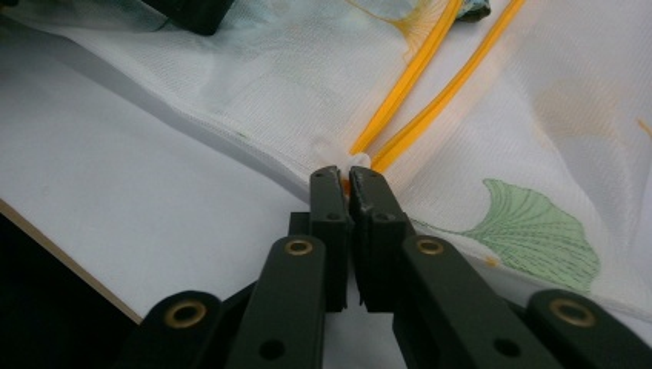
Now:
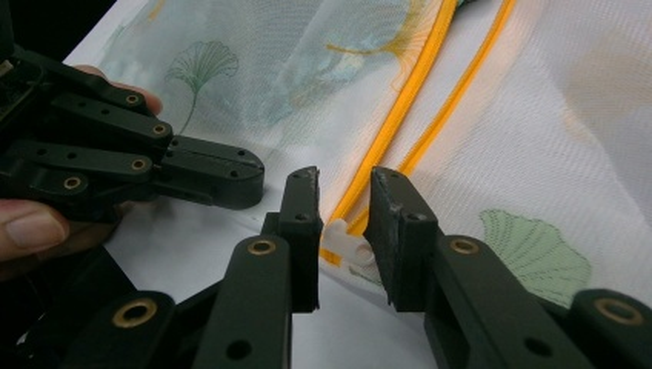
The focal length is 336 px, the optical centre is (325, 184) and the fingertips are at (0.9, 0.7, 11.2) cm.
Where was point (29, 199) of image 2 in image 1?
out of view
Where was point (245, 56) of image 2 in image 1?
out of view
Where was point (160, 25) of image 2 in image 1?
out of view
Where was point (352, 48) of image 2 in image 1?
[362, 6]
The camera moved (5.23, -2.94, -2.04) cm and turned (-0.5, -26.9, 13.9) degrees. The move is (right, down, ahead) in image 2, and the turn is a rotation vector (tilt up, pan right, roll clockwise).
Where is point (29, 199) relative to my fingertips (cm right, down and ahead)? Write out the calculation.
In image 1: out of view, so can't triangulate
Depth ≈ 11.8 cm
Right of the camera = (x − centre x) × depth / focal length = (29 − 325) × 11.8 / 336 = -10.4 cm
Down from the camera = (y − centre y) × depth / focal length = (199 − 184) × 11.8 / 336 = 0.5 cm
From the fingertips = (right, down, depth) − fingertips = (-10.4, 0.5, 11.8) − (0.9, 0.7, 11.2) = (-11.3, -0.2, 0.6) cm
Would closing now pinch that exact spot? no
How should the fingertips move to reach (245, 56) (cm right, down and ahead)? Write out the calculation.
In image 1: out of view, so can't triangulate
Depth ≈ 19.6 cm
Right of the camera = (x − centre x) × depth / focal length = (245 − 325) × 19.6 / 336 = -4.7 cm
Down from the camera = (y − centre y) × depth / focal length = (56 − 184) × 19.6 / 336 = -7.5 cm
From the fingertips = (right, down, depth) − fingertips = (-4.7, -7.5, 19.6) − (0.9, 0.7, 11.2) = (-5.6, -8.2, 8.4) cm
Would closing now pinch that exact spot? no
